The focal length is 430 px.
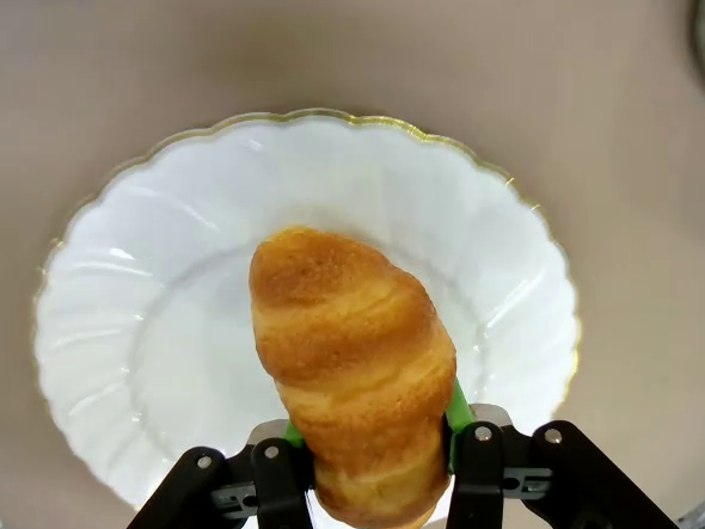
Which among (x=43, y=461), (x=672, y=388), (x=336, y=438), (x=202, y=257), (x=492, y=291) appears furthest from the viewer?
(x=672, y=388)

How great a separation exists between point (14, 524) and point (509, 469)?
347 millimetres

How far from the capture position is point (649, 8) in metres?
0.12

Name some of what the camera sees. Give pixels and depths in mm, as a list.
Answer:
- bread (356, 381): 105 mm
- white plate (178, 333): 141 mm

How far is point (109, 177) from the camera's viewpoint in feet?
0.40

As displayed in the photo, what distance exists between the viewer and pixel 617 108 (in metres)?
0.14

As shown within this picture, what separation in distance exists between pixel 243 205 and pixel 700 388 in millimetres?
336

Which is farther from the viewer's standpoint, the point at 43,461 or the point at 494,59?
the point at 43,461

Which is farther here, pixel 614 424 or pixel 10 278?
pixel 614 424

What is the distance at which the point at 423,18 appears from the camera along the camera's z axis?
113mm

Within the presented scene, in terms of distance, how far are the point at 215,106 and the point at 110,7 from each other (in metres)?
0.05

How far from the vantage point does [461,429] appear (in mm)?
105

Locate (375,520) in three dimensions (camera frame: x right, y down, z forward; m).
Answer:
(0.007, 0.075, 0.112)

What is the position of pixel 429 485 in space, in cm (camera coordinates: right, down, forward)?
(2.2, 6.4, 11.3)

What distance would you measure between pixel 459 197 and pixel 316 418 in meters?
0.08

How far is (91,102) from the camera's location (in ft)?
0.36

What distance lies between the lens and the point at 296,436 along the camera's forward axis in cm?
11.0

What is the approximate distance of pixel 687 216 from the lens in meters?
0.16
